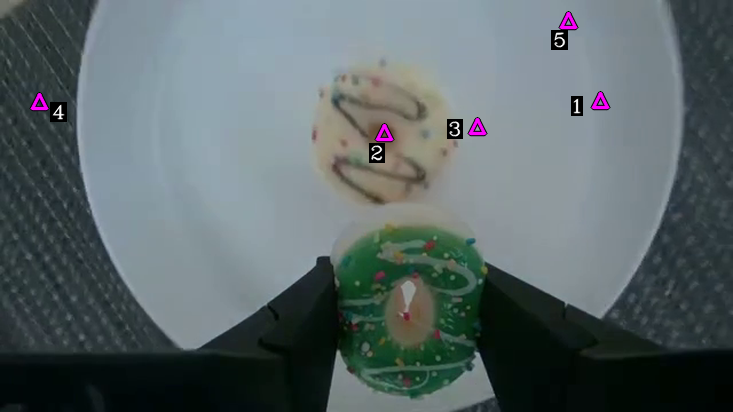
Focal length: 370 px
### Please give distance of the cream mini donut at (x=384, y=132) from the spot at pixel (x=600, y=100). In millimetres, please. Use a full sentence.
As the crow flies, the cream mini donut at (x=384, y=132) to the spot at pixel (x=600, y=100) is 72 millimetres.

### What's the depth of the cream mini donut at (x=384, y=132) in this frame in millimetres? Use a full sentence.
The distance from the camera to the cream mini donut at (x=384, y=132) is 118 millimetres.

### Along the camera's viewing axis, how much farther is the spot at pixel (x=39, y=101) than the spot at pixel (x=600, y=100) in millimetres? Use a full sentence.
Relative to the spot at pixel (x=600, y=100), the spot at pixel (x=39, y=101) is further back by 31 millimetres.

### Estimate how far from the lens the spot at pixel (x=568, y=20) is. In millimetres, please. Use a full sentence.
The camera is separated from the spot at pixel (x=568, y=20) by 122 millimetres.

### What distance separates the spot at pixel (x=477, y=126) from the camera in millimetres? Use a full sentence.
From where the picture was taken, the spot at pixel (x=477, y=126) is about 131 millimetres away.

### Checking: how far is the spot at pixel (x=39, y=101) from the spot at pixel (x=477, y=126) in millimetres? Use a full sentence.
The vector from the spot at pixel (x=39, y=101) to the spot at pixel (x=477, y=126) has a length of 176 millimetres.

